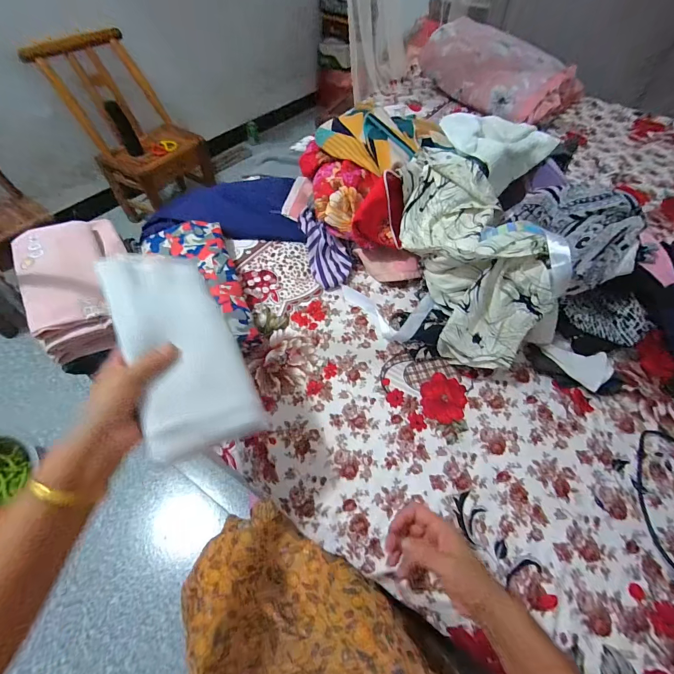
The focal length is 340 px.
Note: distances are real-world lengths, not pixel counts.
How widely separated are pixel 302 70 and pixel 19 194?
5.723 ft

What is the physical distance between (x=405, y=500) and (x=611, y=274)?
0.460 m

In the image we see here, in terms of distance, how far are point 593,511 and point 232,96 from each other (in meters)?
2.630

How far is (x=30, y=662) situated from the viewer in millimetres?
676

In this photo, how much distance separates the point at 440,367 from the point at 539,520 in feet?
0.827

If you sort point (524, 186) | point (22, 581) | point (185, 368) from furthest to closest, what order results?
1. point (524, 186)
2. point (185, 368)
3. point (22, 581)

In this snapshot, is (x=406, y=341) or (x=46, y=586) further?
(x=406, y=341)

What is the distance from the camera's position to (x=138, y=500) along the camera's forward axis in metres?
0.853

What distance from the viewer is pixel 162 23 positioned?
180.2 centimetres

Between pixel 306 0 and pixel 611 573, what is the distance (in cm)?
266.8

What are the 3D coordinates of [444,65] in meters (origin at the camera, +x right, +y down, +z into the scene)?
(0.368, -0.926, 1.148)

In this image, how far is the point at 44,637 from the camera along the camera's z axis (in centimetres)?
69.9

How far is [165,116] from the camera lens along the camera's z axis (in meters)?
1.408

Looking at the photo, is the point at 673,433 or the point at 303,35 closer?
the point at 673,433

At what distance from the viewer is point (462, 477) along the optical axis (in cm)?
48.3

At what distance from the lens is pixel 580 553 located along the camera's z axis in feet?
1.405

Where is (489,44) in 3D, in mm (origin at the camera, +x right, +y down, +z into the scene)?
(480, -920, 1057)

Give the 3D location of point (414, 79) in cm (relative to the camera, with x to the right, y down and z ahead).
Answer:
(29.7, -98.8, 128.9)

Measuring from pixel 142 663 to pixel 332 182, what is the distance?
1.038 meters

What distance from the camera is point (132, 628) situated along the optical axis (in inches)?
28.22

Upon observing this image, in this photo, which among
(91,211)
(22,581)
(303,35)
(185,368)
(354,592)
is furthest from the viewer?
(303,35)

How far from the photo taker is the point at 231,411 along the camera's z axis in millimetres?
354
